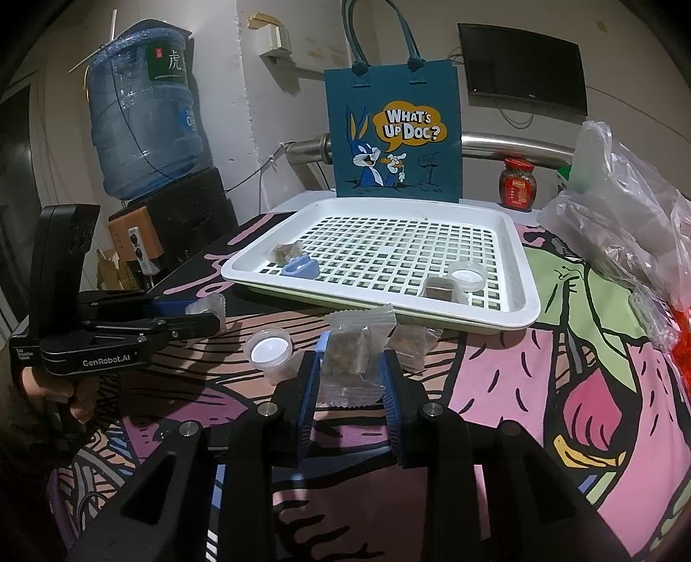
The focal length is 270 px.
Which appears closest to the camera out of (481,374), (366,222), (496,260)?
(481,374)

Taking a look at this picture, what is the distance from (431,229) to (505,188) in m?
0.246

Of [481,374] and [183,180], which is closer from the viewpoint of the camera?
[481,374]

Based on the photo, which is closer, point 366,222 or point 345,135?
point 366,222

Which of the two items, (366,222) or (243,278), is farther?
(366,222)

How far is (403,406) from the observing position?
0.078m

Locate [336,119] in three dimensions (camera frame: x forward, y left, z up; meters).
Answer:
(0.452, 0.022, 0.342)

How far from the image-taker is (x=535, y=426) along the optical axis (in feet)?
0.405

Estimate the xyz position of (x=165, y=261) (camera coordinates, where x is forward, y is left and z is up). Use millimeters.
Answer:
(439, 365, 58)

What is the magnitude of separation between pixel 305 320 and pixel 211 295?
0.089 meters

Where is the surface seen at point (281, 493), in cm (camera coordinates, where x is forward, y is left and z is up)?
(11.6, 3.8, -11.6)

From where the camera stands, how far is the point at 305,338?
22.5 centimetres

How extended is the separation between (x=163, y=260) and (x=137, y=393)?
1.139 feet

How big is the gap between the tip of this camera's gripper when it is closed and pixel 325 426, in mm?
59

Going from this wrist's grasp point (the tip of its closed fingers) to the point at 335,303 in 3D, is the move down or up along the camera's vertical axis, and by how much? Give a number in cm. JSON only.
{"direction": "up", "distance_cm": 2.5}

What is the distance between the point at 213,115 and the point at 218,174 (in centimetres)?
16.8

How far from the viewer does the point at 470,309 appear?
6.90 inches

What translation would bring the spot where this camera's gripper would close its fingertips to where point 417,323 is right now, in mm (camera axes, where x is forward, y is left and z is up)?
(65, -52, 12)

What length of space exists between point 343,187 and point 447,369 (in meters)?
0.457

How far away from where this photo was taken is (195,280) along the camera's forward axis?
0.336 metres

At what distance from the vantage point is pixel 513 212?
44.3 cm

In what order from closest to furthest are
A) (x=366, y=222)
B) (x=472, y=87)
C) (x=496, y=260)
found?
(x=496, y=260) < (x=366, y=222) < (x=472, y=87)

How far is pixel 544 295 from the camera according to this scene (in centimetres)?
22.5

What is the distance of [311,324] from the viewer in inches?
9.43

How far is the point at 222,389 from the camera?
0.184 meters

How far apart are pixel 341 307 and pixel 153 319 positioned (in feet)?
0.510

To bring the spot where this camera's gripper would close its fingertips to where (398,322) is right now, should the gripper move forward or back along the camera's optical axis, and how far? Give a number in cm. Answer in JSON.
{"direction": "forward", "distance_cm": 7.3}
